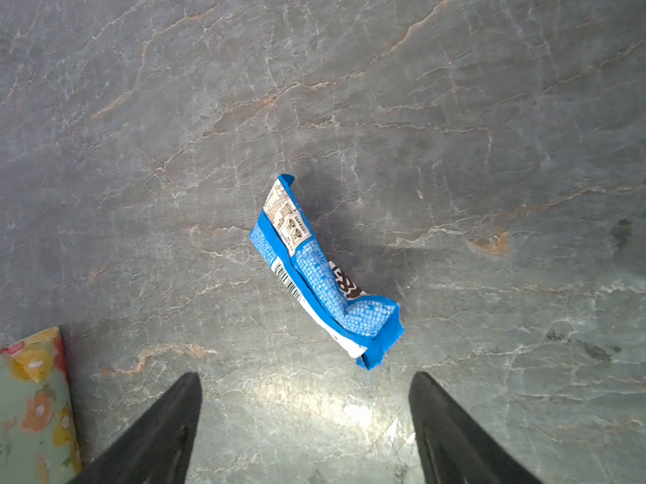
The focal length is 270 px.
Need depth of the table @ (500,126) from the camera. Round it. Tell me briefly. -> Around 6 inches.
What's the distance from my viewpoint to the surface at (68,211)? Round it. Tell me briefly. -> The surface at (68,211) sits about 12 inches away.
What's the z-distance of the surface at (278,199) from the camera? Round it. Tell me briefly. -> Its depth is about 7 inches.
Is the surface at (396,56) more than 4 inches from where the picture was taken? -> Yes.
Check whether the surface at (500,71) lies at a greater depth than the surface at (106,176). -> No.
